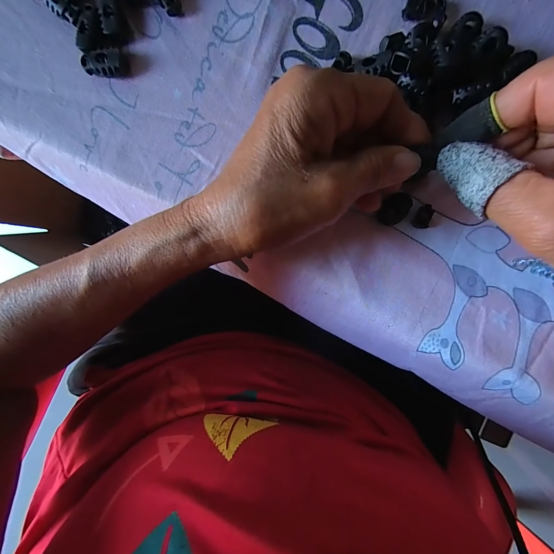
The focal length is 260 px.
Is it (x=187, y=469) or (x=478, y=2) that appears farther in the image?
(x=478, y=2)

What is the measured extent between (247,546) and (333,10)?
0.30 m

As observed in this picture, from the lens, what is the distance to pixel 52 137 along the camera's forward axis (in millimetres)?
185

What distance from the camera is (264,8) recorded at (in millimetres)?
167

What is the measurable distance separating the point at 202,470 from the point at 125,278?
10.5cm

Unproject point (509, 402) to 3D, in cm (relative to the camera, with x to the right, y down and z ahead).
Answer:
(17.0, 9.2, 18.9)

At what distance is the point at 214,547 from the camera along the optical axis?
0.11m

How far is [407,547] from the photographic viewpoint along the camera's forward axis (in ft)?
0.40

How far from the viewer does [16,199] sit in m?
0.46

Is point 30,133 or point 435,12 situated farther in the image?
point 30,133

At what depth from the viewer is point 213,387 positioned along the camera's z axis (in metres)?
0.19

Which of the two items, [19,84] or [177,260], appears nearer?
[177,260]

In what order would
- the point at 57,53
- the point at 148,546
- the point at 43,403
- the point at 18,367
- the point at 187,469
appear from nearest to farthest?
the point at 148,546, the point at 187,469, the point at 18,367, the point at 57,53, the point at 43,403

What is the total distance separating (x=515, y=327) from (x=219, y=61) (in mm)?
271

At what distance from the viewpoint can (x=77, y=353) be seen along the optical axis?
0.590ft

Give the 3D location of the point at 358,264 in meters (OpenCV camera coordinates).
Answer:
(0.057, -0.009, 0.181)

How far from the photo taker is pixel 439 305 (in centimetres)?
18.1

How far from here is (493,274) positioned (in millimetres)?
176

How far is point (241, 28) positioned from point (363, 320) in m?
0.22

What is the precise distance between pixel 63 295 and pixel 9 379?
74 mm

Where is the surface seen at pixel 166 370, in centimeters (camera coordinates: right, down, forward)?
(-9.0, 7.6, 20.9)

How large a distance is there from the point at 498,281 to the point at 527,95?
11.6cm

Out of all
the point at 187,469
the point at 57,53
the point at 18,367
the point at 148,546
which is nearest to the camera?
the point at 148,546
